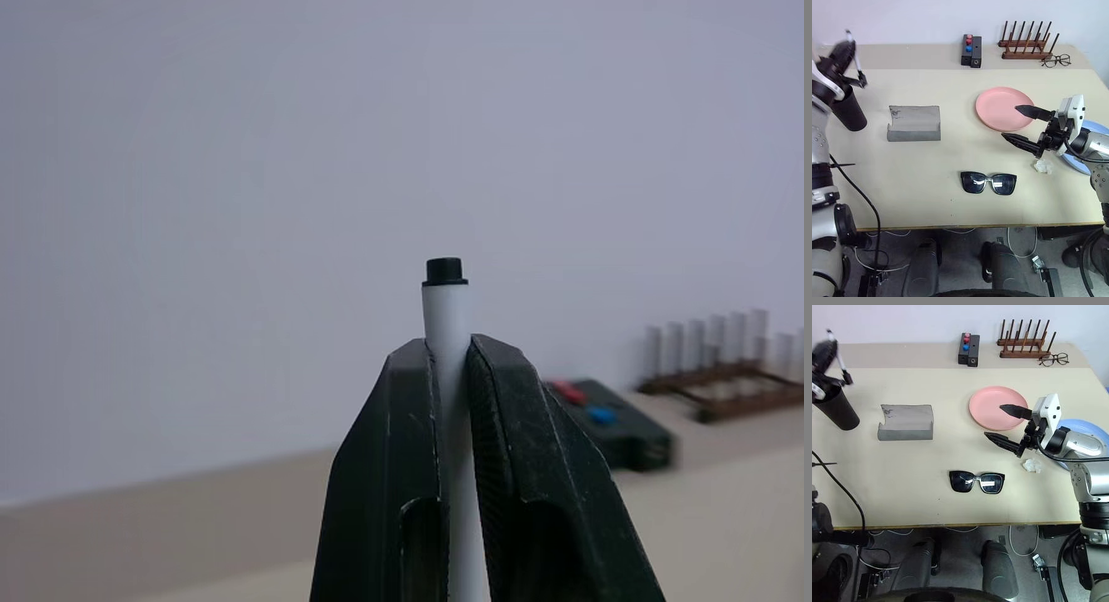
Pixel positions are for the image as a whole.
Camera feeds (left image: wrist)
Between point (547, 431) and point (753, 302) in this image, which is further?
point (753, 302)

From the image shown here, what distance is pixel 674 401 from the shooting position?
67.8 cm

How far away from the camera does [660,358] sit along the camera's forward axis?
75.4cm

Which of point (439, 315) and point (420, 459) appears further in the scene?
point (439, 315)

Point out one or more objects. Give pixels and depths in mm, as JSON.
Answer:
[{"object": "black cap", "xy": [445, 271], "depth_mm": 98}]

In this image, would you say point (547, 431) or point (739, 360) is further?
point (739, 360)

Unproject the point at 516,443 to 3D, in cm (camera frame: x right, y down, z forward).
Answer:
(1.4, 1.9, 6.4)

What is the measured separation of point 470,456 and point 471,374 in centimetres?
1.7

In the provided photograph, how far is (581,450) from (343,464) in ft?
0.104

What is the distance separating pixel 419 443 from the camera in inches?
2.54

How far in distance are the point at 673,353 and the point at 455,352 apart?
78.4 centimetres

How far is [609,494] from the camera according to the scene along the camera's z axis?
0.199 feet

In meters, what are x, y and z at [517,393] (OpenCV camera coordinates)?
(0.016, 0.013, 0.073)

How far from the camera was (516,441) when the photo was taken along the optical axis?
0.212ft

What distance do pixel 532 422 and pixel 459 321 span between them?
30 mm

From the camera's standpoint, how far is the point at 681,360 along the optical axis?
75.8cm

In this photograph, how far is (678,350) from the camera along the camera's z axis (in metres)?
0.765

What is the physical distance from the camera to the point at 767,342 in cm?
82.0
